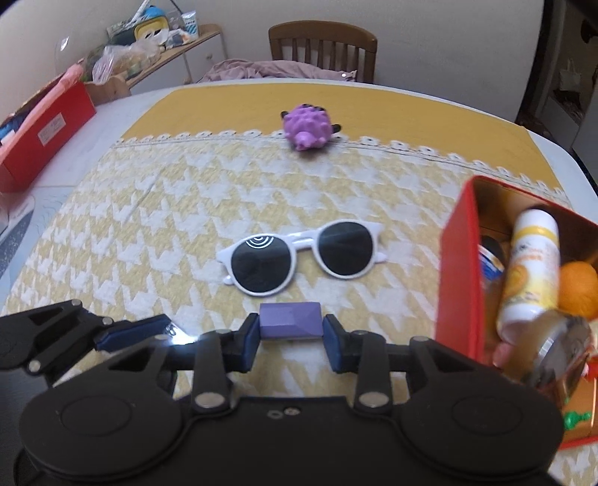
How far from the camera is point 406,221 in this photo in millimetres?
225

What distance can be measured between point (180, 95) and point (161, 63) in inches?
13.73

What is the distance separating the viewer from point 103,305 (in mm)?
202

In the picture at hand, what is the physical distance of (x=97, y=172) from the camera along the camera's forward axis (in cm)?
32.3

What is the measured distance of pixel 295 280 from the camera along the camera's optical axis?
20.3 centimetres

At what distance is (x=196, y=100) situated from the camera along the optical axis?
406mm

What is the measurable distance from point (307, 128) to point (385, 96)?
0.654 ft

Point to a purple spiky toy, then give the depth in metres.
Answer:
(307,132), 0.259 metres

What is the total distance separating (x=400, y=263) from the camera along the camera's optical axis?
0.203 metres

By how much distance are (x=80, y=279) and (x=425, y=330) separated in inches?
12.18

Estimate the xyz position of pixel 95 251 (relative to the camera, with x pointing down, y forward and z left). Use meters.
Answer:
(-0.004, 0.237, 0.206)

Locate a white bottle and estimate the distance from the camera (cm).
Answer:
(530, 269), 13.6 cm

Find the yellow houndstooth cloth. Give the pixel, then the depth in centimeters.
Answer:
(179, 209), 25.6 centimeters

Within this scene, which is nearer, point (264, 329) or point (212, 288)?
point (264, 329)

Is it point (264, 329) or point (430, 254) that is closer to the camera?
point (264, 329)

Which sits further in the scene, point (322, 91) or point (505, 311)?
point (322, 91)

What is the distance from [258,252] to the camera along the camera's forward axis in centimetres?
19.4

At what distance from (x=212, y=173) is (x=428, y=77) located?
40.91 inches

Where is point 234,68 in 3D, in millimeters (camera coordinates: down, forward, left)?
(-606, 743, 190)

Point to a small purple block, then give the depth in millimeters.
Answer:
(290, 320), 140 millimeters

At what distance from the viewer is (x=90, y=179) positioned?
12.48 inches

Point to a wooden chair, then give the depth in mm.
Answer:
(323, 49), 820 mm

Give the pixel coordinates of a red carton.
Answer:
(45, 138)
